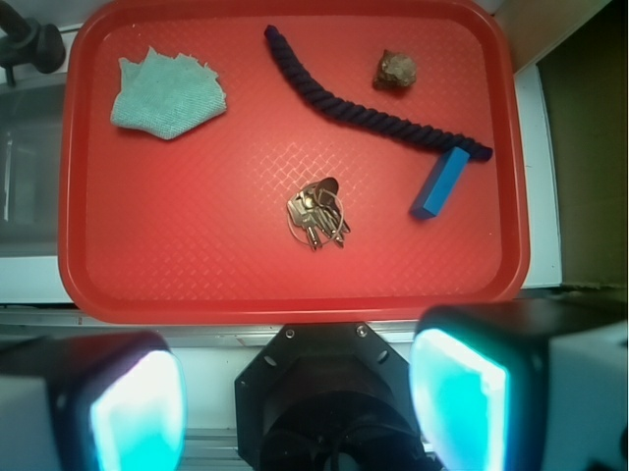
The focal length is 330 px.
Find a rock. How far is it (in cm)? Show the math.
Position in the image: (395, 70)
Opposite edges: (378, 68), (415, 76)
Span in the image = √((415 − 378)² + (76 − 68)²) = 38 px
Real span ≈ 3.3 cm
Depth = focal length × real span / span in the image = 330 × 3.3 / 38 = 28.7 cm
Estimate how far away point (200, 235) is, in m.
0.294
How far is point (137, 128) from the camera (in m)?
0.285
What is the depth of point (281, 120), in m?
0.295
